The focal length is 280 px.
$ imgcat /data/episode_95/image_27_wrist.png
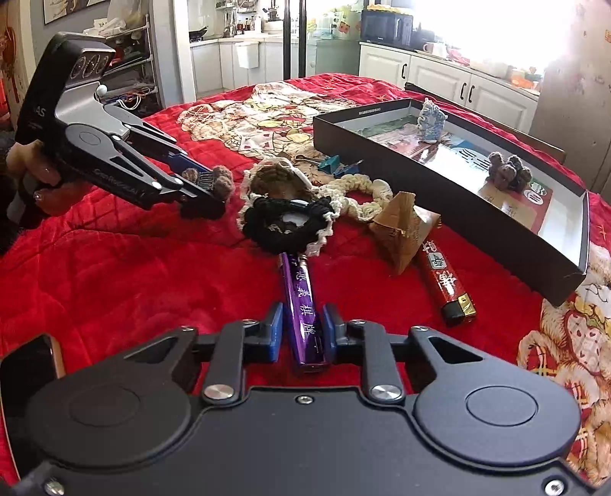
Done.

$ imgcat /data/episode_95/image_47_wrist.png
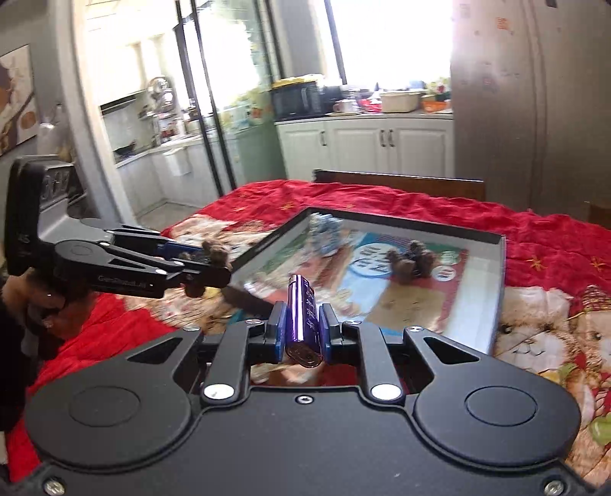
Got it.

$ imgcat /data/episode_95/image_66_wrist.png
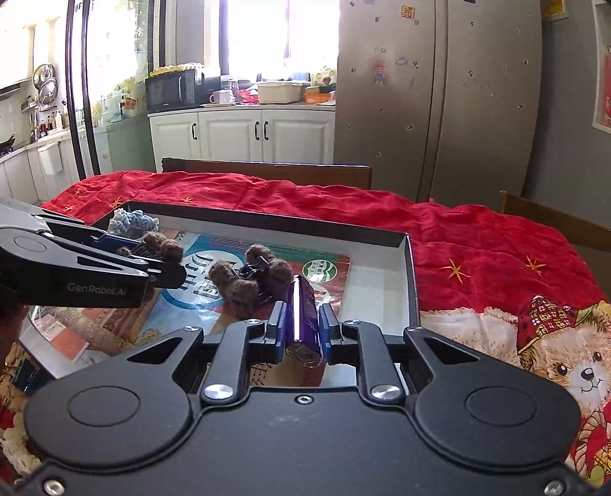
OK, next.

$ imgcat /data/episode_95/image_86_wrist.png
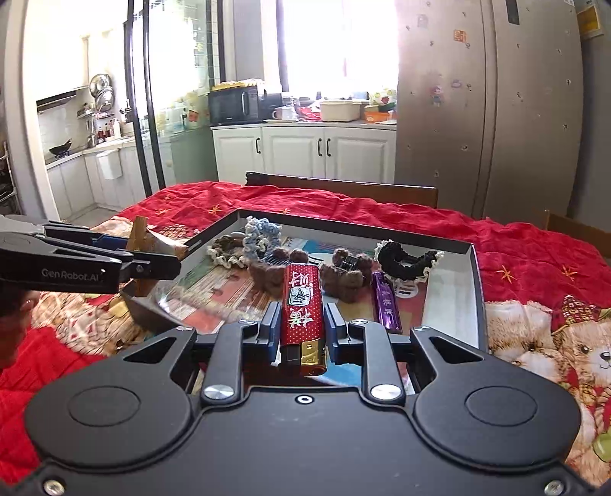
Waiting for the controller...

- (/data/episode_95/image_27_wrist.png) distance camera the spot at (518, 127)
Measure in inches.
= 46.2
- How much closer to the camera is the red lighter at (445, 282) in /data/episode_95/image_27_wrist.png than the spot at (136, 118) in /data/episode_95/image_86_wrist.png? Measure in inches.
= 50.1
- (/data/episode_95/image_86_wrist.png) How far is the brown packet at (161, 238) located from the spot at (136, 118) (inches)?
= 68.8
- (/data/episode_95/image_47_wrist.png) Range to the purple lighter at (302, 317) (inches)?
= 4.8
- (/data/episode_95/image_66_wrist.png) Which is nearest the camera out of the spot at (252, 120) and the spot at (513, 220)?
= spot at (513, 220)
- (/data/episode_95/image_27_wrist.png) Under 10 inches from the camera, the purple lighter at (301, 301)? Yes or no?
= Yes
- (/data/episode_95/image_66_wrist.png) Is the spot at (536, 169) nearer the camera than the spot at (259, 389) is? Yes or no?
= No
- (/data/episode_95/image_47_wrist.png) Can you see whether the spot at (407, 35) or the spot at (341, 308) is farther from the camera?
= spot at (407, 35)
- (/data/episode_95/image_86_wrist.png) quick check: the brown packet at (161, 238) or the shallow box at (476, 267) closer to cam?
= brown packet
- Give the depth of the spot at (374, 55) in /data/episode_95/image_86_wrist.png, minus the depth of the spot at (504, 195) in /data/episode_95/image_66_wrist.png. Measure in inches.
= 49.5
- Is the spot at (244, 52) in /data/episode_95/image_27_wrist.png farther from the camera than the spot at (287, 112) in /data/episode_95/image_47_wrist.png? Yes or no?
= Yes
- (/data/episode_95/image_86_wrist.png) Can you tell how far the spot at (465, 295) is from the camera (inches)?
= 10.1
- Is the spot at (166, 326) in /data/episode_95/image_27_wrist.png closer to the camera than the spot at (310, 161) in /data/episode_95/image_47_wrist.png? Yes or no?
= Yes
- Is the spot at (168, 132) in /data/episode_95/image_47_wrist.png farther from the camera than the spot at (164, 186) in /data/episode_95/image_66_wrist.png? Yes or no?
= Yes
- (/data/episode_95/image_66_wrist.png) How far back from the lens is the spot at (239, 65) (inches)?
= 71.3
